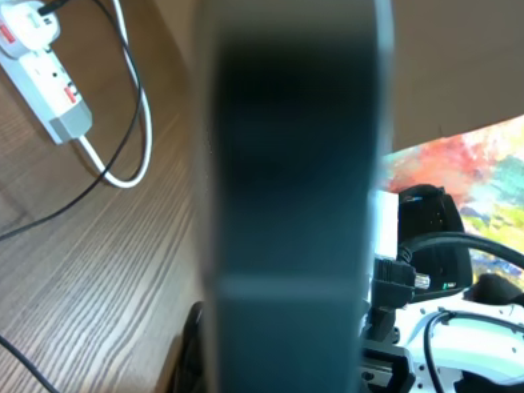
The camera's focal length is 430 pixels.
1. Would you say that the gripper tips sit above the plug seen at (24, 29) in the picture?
no
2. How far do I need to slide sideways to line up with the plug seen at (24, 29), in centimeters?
25.5cm to the left
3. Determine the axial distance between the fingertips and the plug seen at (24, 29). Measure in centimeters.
approx. 36.6cm
